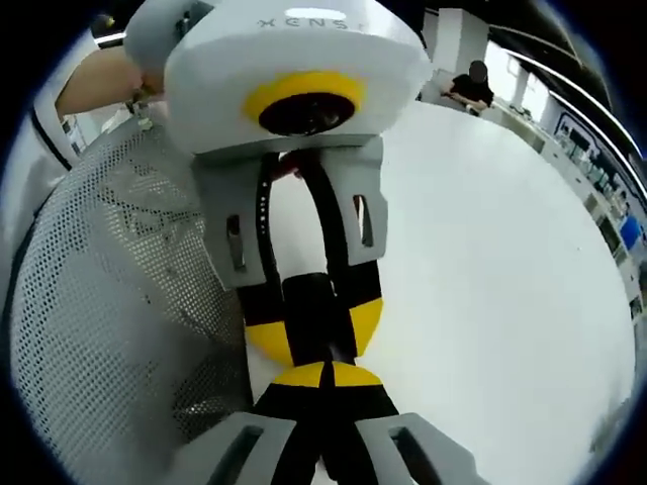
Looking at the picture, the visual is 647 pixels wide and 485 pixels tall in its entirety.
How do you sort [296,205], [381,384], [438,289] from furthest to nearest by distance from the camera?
[296,205]
[438,289]
[381,384]

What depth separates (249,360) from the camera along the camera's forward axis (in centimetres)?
13.5

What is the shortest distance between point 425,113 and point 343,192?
0.604m

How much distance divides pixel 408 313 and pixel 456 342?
4.9cm

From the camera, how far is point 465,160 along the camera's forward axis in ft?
1.014

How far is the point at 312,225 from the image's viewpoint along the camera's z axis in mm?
207

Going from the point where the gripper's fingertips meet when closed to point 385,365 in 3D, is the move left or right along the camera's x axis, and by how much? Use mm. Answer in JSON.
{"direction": "right", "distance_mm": 32}

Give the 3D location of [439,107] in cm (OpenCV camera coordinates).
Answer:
(41.9, -55.6, 55.3)

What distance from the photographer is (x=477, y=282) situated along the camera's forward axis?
17.0 centimetres

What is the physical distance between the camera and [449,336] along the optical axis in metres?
0.143

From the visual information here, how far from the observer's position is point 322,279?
153 millimetres

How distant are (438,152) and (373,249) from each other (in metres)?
0.330

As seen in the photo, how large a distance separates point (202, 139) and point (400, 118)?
0.514m

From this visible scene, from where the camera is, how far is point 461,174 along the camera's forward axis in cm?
27.7

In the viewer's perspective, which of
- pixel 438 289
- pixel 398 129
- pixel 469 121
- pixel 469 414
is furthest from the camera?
pixel 469 121

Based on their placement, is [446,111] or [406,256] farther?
[446,111]

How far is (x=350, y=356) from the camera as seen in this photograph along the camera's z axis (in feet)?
0.428

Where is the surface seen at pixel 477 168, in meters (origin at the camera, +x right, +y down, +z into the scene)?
(0.284, -0.169, 0.296)

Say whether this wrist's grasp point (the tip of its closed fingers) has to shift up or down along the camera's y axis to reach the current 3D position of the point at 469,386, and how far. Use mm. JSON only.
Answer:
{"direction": "down", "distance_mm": 46}

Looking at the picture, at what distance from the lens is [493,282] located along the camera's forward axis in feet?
0.554

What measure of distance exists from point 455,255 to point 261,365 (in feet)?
0.659

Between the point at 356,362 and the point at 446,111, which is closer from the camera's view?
the point at 356,362

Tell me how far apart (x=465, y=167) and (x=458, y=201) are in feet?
0.415

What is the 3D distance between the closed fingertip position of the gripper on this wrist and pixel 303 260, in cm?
8.4

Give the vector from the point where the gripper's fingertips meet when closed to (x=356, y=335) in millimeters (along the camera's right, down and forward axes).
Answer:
(8, -8, -2)

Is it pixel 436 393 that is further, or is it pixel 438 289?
pixel 438 289

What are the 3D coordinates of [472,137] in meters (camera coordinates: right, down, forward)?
(0.389, -0.320, 0.396)
